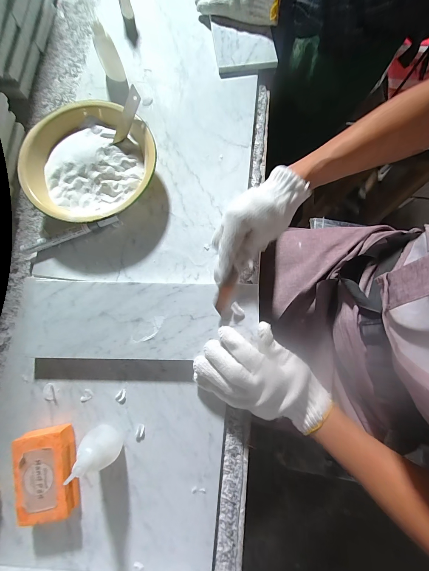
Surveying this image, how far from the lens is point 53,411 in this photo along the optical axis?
0.337 m

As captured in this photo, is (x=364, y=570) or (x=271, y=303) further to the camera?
(x=364, y=570)

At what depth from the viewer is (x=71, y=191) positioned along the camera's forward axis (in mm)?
371

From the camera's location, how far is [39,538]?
0.315 metres

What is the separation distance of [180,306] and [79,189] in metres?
0.235

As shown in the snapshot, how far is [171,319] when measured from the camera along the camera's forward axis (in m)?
0.334

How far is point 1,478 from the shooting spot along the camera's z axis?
0.328 meters

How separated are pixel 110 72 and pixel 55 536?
700 millimetres

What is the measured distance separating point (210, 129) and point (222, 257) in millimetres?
248

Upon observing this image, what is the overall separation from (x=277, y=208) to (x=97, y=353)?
292 mm

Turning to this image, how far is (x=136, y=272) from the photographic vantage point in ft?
1.208

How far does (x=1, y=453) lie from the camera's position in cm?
33.4

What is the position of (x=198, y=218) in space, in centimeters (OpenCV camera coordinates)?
(-2.5, -10.3, 38.2)

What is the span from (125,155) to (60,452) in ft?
1.356

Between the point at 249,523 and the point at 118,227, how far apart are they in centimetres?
122.6

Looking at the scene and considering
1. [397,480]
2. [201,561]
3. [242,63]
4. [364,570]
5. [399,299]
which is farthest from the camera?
[364,570]

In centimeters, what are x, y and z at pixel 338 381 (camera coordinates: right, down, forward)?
(18.9, 14.7, 38.1)

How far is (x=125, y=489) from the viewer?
0.322 meters

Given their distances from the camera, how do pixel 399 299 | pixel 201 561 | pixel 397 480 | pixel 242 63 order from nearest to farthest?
pixel 399 299
pixel 397 480
pixel 201 561
pixel 242 63

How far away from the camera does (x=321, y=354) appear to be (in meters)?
0.404

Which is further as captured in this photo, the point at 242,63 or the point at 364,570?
the point at 364,570

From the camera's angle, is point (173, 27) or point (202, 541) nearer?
point (202, 541)

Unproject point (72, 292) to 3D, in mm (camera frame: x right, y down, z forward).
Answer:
(-196, 10, 344)
